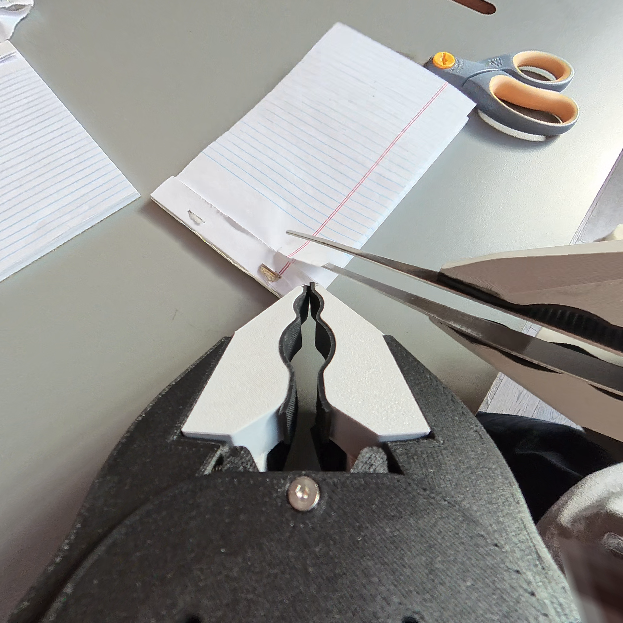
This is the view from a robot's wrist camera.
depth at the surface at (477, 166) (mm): 191
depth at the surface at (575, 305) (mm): 77
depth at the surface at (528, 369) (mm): 95
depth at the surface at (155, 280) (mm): 160
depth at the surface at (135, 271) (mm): 161
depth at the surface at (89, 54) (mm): 219
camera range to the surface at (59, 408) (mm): 137
